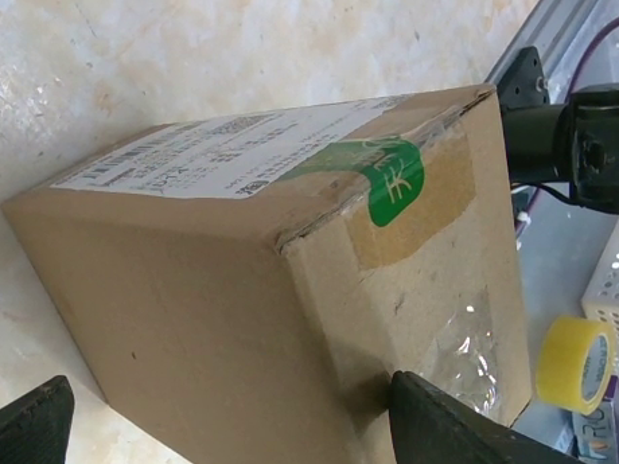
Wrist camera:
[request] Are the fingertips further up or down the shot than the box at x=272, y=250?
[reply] down
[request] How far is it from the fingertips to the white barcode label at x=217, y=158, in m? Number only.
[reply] 0.081
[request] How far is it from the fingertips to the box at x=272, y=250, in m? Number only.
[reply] 0.043
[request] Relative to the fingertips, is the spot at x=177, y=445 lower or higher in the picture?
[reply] lower
